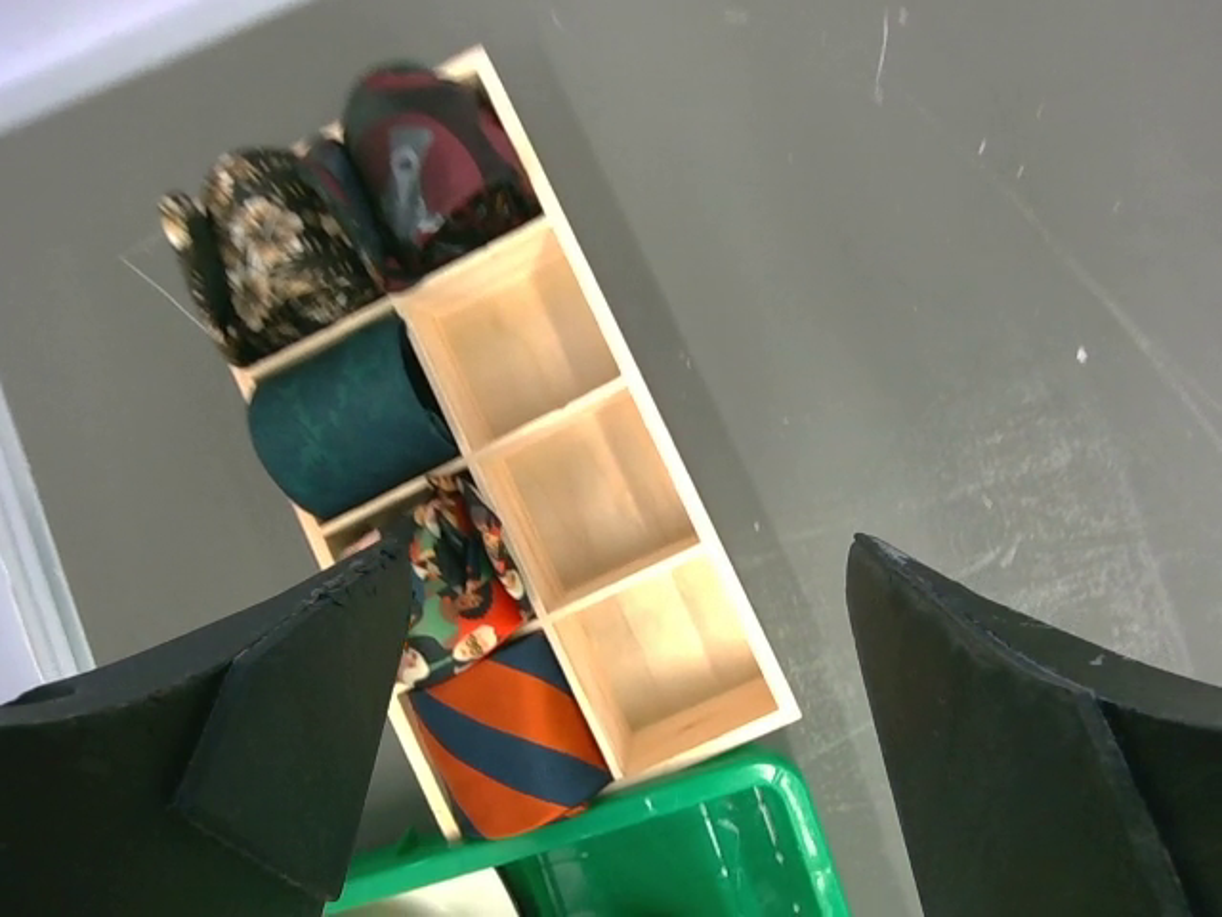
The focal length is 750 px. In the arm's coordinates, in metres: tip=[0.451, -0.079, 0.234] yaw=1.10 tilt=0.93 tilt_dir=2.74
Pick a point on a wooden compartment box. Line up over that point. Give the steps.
Wooden compartment box: at (646, 619)
Where the gripper would land: (671, 523)
Error right in the image ~ -0.013 m
Error up in the image ~ -0.046 m
Image right, in the arm's axes = (cos(yaw), sin(yaw)) = (cos(1.10), sin(1.10)) = (0.454, 0.891)
Image up, in the arm's axes = (-sin(yaw), cos(yaw)) = (-0.891, 0.454)
Move = error right * image right + error up * image up = -0.013 * (0.454, 0.891) + (-0.046) * (-0.891, 0.454) = (0.035, -0.032) m
New position = tip + move = (0.451, -0.079) + (0.035, -0.032) = (0.486, -0.111) m
Length of the move = sqrt(0.035**2 + (-0.032)**2) = 0.047 m
Lined up before moving (within 0.02 m)? 0.047 >= 0.02, so no
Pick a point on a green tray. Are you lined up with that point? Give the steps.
Green tray: at (715, 839)
Where the gripper would land: (671, 523)
Error right in the image ~ 0.019 m
Error up in the image ~ -0.150 m
Image right, in the arm's axes = (cos(yaw), sin(yaw)) = (cos(1.10), sin(1.10)) = (0.454, 0.891)
Image up, in the arm's axes = (-sin(yaw), cos(yaw)) = (-0.891, 0.454)
Move = error right * image right + error up * image up = 0.019 * (0.454, 0.891) + (-0.150) * (-0.891, 0.454) = (0.142, -0.051) m
New position = tip + move = (0.451, -0.079) + (0.142, -0.051) = (0.593, -0.130) m
Length of the move = sqrt(0.142**2 + (-0.051)**2) = 0.151 m
Lined up (within 0.02 m)? 0.151 >= 0.02, so no
